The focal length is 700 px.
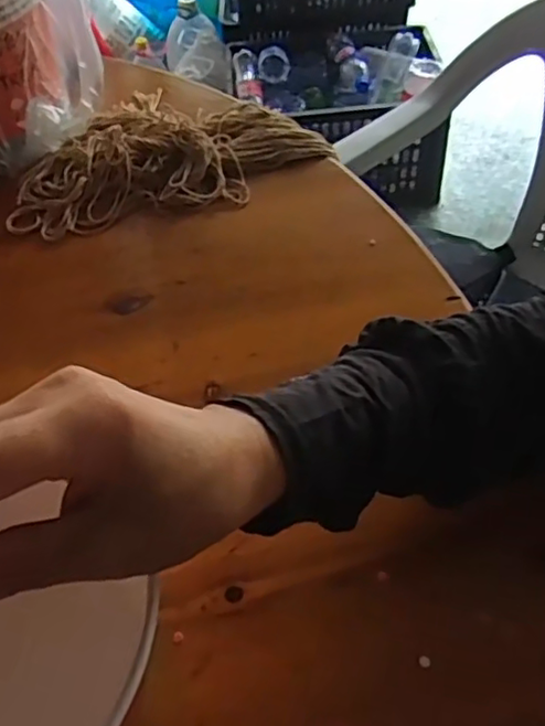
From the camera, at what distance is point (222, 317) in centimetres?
50.4

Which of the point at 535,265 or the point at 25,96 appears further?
the point at 535,265

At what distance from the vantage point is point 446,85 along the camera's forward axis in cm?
88.5

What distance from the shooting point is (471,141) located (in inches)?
73.41

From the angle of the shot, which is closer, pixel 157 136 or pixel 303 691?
pixel 303 691

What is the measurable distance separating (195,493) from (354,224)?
1.220 feet

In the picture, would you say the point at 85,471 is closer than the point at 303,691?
Yes

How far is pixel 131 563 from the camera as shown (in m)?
0.223

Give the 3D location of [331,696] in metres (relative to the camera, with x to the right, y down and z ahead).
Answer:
(0.027, 0.159, 0.357)

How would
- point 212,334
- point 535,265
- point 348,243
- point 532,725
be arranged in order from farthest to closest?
point 535,265
point 348,243
point 212,334
point 532,725

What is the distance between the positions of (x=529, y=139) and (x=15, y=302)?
164.1cm

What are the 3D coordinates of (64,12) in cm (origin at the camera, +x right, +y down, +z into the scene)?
(-17.5, -29.6, 54.9)

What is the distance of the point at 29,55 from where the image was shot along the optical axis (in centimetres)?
56.4

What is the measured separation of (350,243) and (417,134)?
1.351ft

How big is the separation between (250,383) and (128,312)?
11.4 centimetres

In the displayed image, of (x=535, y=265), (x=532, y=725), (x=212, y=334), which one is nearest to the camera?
(x=532, y=725)

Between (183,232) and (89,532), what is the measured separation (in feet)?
1.252

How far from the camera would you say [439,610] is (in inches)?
14.91

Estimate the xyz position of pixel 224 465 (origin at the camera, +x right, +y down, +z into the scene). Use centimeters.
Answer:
(-1.7, 3.4, 24.0)

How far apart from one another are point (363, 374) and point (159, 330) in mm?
226

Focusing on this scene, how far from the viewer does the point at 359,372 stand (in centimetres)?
31.3

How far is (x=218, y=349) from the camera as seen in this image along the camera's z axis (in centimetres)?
48.7

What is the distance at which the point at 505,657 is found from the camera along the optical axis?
36.5 centimetres
